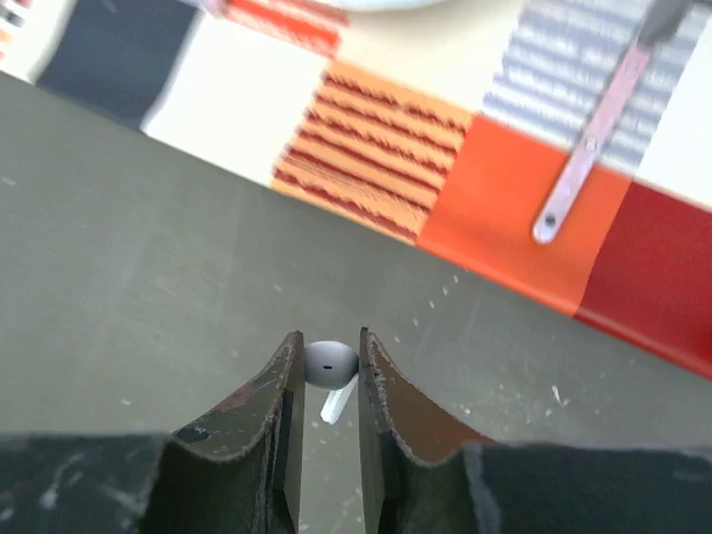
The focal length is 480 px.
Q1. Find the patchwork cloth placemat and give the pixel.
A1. <371, 142>

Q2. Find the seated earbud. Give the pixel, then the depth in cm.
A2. Can't see any seated earbud.

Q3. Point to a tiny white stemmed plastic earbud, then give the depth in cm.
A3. <330, 364>, 11.3 cm

